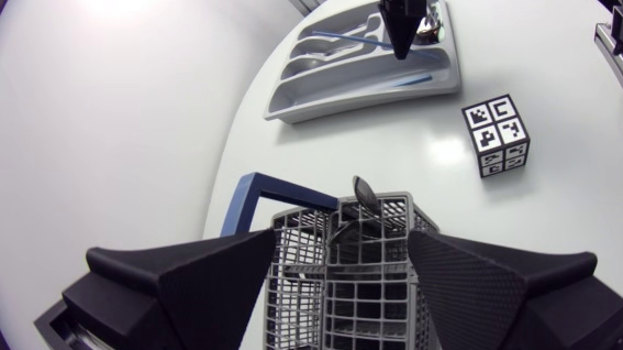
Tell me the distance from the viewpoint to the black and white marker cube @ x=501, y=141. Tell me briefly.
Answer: About 20.5 centimetres from the camera.
